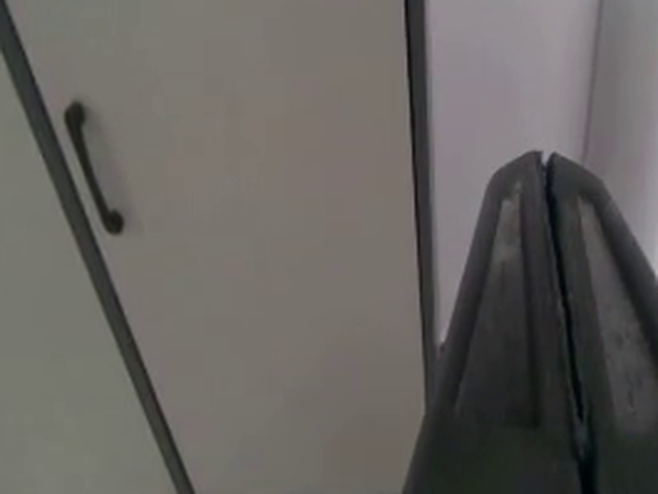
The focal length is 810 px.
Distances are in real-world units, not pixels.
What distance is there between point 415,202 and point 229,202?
12.0cm

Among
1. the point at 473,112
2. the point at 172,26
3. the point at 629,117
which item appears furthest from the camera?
the point at 473,112

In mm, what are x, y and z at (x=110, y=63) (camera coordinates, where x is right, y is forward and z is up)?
(-121, 493, 105)

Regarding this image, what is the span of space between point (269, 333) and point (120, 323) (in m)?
0.107

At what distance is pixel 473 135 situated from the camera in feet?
2.652

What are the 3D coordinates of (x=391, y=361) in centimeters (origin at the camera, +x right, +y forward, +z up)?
(4.9, 64.3, -8.8)

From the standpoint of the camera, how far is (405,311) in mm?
604

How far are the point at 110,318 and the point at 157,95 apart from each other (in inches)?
7.98

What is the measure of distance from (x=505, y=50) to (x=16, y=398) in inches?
19.97

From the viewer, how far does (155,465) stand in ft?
2.499

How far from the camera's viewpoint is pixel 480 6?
718 millimetres

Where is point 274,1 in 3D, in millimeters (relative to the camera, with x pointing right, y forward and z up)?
(-28, 451, 133)

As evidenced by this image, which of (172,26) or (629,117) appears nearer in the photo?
(172,26)

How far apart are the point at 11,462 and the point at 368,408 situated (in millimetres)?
320

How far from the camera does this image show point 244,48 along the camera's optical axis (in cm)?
47.3

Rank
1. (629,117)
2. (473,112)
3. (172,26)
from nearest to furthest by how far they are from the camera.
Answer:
(172,26)
(629,117)
(473,112)

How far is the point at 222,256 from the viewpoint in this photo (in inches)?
22.97

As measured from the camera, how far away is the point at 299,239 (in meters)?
0.565

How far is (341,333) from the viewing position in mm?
627

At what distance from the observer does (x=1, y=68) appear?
50.4 cm

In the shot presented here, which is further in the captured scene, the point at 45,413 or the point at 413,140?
the point at 45,413

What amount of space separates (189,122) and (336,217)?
10.9 centimetres
